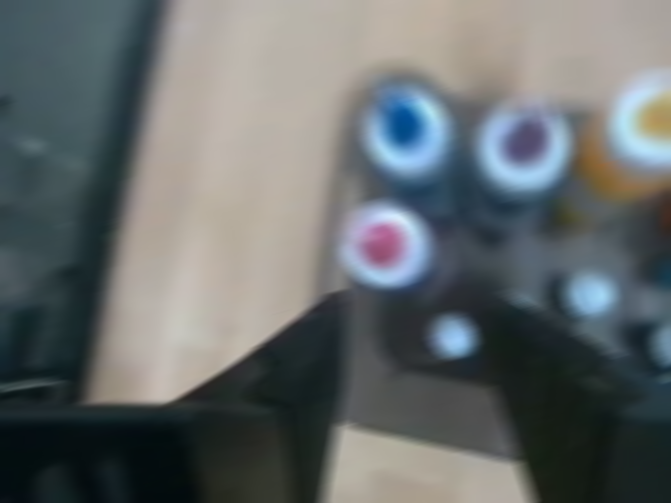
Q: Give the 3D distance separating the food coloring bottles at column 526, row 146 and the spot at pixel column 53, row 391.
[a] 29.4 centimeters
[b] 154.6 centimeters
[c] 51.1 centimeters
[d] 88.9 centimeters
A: a
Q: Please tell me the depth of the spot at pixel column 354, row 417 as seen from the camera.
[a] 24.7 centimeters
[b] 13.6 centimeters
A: a
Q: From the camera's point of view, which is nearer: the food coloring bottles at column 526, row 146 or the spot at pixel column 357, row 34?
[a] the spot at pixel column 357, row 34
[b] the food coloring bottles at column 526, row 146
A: b
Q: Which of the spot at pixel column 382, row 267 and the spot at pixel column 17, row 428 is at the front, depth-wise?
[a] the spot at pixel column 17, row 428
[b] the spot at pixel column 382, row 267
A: a
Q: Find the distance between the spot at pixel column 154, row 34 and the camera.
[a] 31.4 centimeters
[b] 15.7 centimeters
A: a
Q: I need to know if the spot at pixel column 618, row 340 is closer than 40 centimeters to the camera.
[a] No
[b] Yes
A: b
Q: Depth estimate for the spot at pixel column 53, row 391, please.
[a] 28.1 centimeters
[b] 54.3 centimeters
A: a
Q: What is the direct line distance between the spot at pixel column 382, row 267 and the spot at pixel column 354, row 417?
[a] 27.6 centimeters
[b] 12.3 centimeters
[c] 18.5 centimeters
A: b
